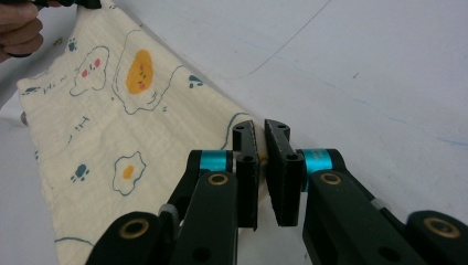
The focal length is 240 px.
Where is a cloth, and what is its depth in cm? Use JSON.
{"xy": [123, 110], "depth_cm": 19.9}
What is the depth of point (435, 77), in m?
0.119
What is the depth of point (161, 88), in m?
0.185
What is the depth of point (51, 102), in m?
0.244
